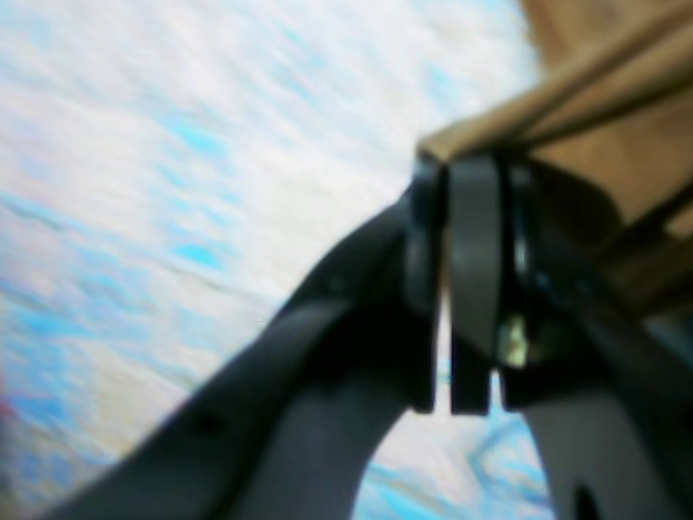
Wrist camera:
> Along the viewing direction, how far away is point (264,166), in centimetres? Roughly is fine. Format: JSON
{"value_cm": 39}
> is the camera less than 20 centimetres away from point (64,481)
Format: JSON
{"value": false}
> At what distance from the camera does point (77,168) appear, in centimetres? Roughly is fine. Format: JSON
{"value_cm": 51}
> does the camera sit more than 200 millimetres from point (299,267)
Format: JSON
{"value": true}
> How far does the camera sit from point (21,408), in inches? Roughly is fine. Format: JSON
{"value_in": 24}
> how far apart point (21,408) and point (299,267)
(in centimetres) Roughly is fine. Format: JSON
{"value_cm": 36}
